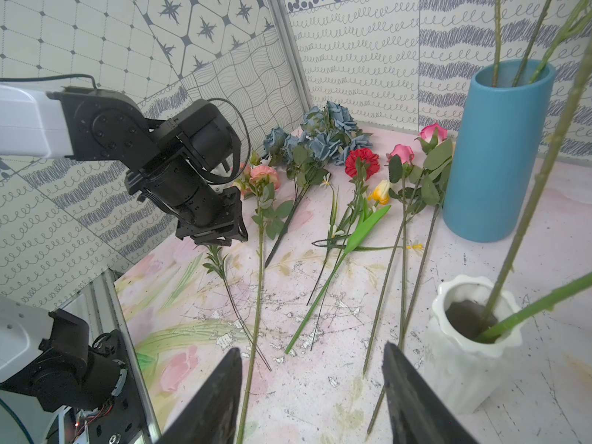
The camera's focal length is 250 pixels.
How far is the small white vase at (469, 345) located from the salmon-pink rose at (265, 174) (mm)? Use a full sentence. The real-world distance between the small white vase at (469, 345) and the salmon-pink rose at (265, 174) is approximately 513 millimetres.
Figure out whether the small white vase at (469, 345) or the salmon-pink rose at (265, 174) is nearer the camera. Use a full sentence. Between the salmon-pink rose at (265, 174) and the small white vase at (469, 345), the one that comes first in depth is the small white vase.
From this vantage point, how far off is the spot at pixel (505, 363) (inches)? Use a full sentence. Measured from the camera, the spot at pixel (505, 363) is 6 inches away.
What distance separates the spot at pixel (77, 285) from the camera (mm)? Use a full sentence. From where the picture was taken, the spot at pixel (77, 285) is about 621 millimetres away.
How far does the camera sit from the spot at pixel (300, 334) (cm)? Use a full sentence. From the viewpoint of this photo, the spot at pixel (300, 334) is 38 centimetres away.
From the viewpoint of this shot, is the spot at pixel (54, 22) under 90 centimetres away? Yes.
